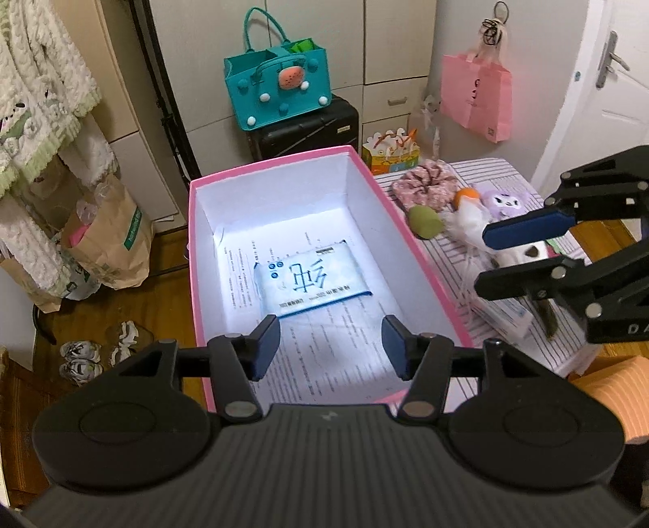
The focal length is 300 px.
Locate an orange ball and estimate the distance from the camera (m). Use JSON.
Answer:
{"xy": [465, 197], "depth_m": 0.377}

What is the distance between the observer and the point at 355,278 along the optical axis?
356 mm

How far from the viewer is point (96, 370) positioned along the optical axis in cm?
84.6

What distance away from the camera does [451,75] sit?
91.7cm

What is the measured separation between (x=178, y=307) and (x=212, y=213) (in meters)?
0.859

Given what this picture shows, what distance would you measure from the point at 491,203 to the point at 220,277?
0.404m

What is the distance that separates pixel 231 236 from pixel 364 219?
0.604ft

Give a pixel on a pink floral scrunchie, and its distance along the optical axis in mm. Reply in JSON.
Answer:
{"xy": [426, 187], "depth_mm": 430}

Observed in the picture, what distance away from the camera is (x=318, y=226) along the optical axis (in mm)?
421

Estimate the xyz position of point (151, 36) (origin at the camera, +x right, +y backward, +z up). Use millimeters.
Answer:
(-502, -592, 613)

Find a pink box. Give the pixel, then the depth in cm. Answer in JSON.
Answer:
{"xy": [410, 244], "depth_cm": 27.6}

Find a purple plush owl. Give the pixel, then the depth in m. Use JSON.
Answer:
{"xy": [501, 203], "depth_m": 0.405}

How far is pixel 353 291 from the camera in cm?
34.6

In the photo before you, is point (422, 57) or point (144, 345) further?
point (422, 57)

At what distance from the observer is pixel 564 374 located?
271mm

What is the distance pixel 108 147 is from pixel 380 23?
109.9cm

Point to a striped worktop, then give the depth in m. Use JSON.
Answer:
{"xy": [450, 268], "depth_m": 0.378}

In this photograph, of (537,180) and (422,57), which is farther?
(422,57)

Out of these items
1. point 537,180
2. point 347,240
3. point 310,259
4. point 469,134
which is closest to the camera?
point 310,259

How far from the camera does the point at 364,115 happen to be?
1.181m

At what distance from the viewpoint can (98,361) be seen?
2.889 feet

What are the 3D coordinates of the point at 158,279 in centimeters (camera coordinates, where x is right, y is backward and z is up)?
(-71.6, -114.5, -11.9)

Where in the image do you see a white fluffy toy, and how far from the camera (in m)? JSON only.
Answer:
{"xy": [467, 221], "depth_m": 0.361}
